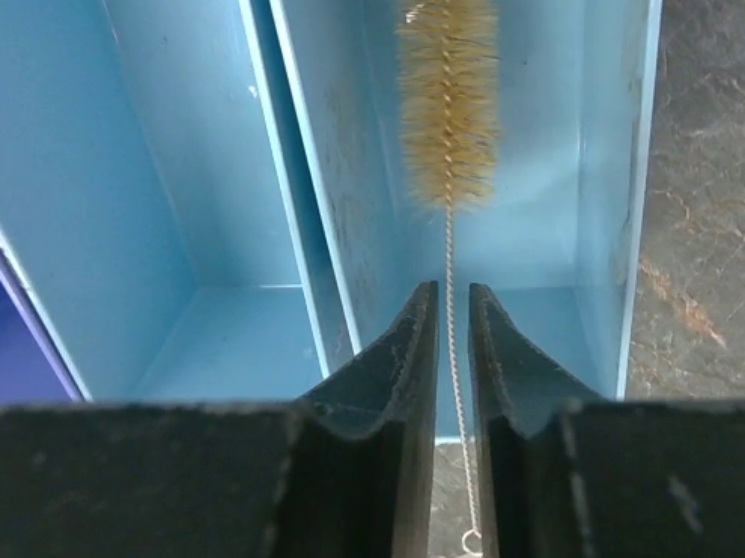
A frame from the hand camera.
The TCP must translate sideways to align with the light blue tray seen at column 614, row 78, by 3.9 cm right.
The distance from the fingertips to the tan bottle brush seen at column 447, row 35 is 7.7 cm.
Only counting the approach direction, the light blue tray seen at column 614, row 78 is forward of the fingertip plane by 3.6 cm.
